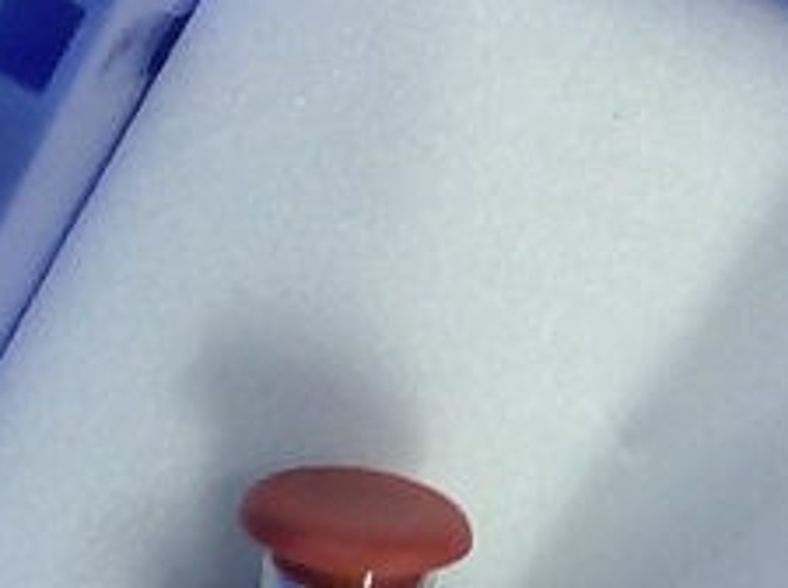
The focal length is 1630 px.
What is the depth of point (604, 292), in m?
0.29
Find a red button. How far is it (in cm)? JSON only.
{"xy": [355, 533], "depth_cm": 25.9}
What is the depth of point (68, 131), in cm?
18.7
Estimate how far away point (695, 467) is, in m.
0.29
